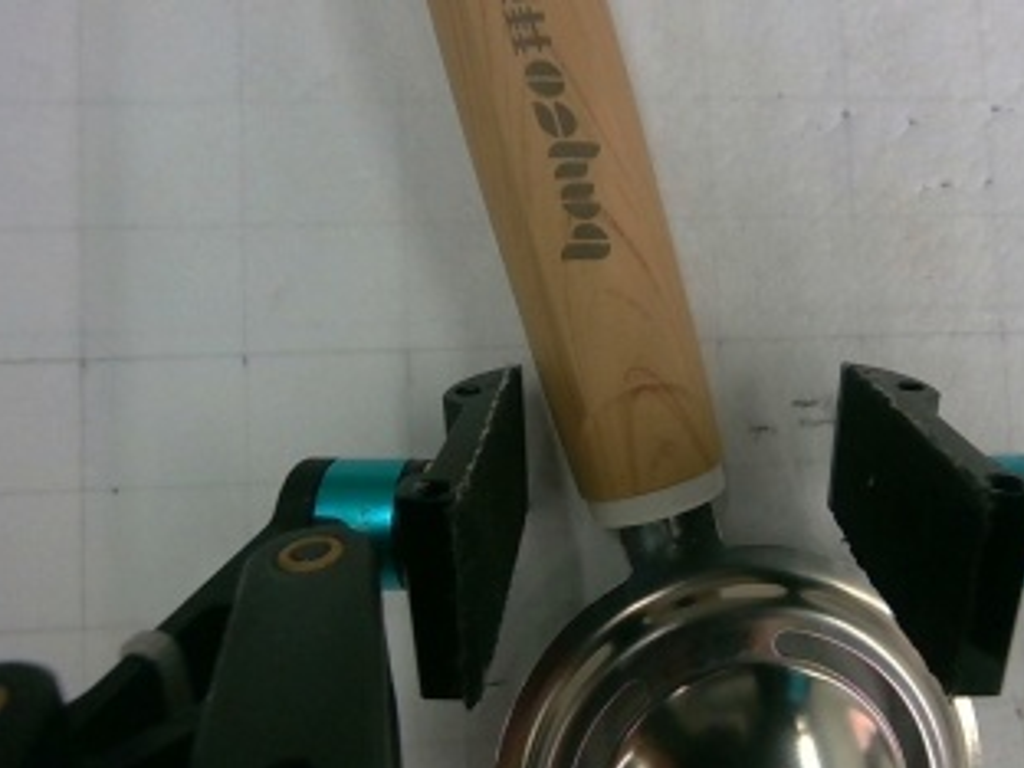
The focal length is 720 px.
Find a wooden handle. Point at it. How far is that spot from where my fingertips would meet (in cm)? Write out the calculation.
Where the fingertips would meet: pixel (662, 434), depth ≈ 11.2 cm
Wooden handle: pixel (533, 54), depth ≈ 9.0 cm
Forward = object depth - fingertip depth = 9.0 - 11.2 = -2.2 cm
Right of the fingertips ≈ -1.8 cm
Down from the fingertips ≈ -4.9 cm
Total distance = √(forward² + right² + down²) = √((-2.2)² + (-1.8)² + (-4.9)²) = 5.7 cm
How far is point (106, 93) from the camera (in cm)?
11.0
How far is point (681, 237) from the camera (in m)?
0.115
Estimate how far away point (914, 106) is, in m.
0.119
